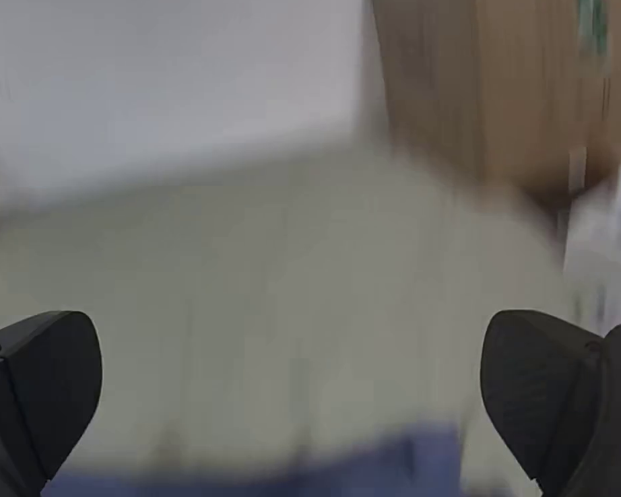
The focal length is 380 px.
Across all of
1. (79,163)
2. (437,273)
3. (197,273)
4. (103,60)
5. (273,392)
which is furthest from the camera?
(79,163)

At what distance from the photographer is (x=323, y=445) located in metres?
0.373

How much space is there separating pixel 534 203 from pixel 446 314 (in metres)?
0.339

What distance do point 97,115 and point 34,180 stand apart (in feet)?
1.225

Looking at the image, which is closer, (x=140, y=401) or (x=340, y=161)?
(x=140, y=401)

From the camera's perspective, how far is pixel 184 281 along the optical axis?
2.238 ft

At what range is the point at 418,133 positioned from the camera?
3.078 ft

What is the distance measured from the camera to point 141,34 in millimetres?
938

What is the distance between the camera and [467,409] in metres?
0.373

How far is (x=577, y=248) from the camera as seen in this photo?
45.9 centimetres

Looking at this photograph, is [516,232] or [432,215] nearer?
[516,232]

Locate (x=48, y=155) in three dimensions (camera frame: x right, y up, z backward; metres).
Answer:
(-0.907, 0.268, -1.090)

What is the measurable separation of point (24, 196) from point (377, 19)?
138.0 centimetres

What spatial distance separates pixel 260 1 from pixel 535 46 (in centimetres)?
78.1

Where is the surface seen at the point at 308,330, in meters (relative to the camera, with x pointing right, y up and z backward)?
(-0.002, -0.115, -0.529)

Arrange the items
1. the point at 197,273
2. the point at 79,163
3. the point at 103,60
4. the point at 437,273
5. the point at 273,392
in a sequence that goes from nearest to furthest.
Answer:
the point at 273,392
the point at 437,273
the point at 197,273
the point at 103,60
the point at 79,163

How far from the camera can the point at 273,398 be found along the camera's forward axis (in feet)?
1.432

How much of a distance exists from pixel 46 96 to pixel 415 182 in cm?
117.6

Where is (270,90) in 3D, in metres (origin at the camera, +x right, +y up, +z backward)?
(-0.120, 0.471, -1.074)

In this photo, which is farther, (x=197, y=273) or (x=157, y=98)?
(x=157, y=98)

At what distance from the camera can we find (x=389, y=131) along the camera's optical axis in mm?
1174

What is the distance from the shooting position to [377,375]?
441 mm

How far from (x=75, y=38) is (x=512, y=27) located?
47.15 inches
